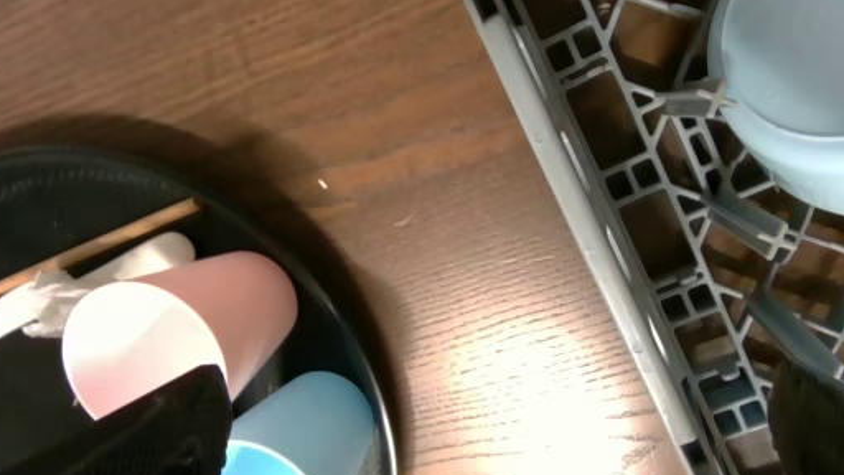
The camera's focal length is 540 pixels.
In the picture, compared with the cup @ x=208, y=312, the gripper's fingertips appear lower.
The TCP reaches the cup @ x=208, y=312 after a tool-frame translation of 12.1cm left, 5.9cm down and 11.1cm forward.
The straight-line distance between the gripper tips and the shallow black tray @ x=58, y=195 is 33.4cm.
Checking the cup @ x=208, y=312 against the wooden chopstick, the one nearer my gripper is the cup.
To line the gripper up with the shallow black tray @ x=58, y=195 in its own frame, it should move 25.6cm left and 4.8cm down.
